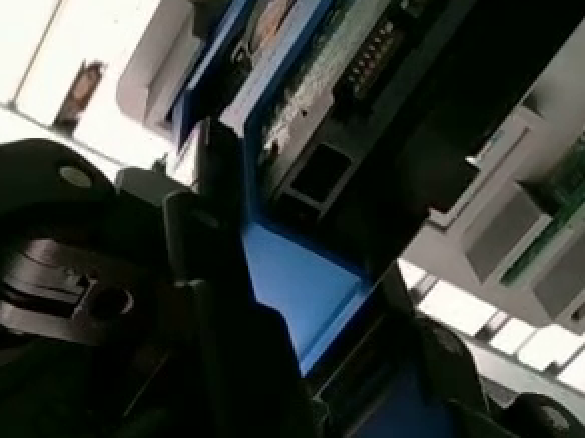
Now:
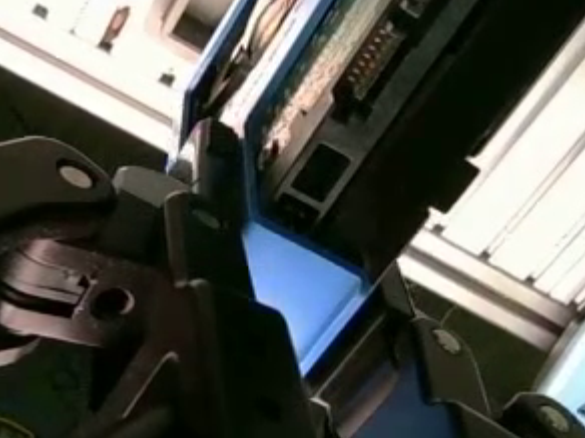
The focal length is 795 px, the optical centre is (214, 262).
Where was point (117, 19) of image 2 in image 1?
[81, 82]
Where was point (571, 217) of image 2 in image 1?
out of view
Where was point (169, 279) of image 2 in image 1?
on the gripper
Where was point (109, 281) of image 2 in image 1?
moved
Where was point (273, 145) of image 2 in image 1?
moved
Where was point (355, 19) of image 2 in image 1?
moved
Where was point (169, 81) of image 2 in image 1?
hidden
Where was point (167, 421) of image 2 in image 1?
on the gripper
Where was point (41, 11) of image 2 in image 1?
out of view
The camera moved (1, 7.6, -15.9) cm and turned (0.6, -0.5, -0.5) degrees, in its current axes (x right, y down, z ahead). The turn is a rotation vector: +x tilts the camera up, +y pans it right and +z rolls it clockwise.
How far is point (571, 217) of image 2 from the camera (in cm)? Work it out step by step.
In image 1: out of view, so can't triangulate
Depth by eye: about 51.2 cm
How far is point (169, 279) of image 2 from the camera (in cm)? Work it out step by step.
In image 1: it moves with the camera, so can't triangulate
Depth by eye: about 10.5 cm
